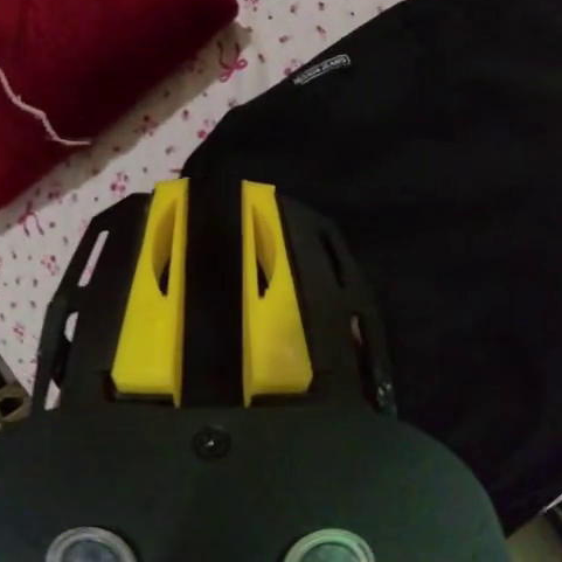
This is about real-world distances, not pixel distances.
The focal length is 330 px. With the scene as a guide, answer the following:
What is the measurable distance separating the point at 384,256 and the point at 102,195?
0.600 feet

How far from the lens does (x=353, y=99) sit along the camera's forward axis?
0.539ft

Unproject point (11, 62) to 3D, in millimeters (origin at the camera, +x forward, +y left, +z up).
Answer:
(108, 144, 110)

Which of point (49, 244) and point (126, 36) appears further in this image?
point (49, 244)

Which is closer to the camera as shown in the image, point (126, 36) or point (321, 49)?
point (126, 36)

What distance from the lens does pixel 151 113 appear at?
0.180m

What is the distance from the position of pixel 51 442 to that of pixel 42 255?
0.216 metres

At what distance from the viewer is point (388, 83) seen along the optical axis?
16.4 cm

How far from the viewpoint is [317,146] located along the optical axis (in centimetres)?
17.0

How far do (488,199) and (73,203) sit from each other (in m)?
0.275

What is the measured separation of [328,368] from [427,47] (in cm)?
19.6

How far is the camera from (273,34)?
0.168 m

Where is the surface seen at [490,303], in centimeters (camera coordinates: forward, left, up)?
(18.4, -12.6, -2.0)

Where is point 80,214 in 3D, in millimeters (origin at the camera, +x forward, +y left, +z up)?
(198, 140, 41)

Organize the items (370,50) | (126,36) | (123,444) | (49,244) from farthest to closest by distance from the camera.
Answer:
(49,244)
(370,50)
(126,36)
(123,444)

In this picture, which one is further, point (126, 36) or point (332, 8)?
point (332, 8)

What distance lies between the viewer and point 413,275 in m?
0.181

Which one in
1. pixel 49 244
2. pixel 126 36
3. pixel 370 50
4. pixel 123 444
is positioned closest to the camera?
pixel 123 444

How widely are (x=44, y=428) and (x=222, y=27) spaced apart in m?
0.204

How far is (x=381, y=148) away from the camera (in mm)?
172

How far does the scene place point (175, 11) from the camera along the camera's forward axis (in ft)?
0.404

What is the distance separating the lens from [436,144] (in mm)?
174

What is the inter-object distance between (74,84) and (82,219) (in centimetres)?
9.9
